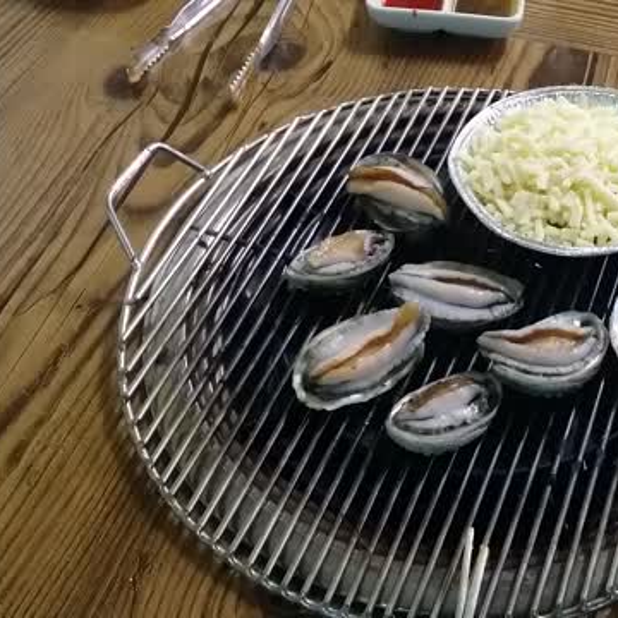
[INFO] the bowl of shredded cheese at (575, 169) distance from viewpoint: 0.70 metres.
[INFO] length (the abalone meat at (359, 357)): 0.07 metres.
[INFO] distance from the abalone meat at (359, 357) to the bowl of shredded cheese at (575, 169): 0.15 metres.
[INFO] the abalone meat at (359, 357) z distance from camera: 0.64 metres.
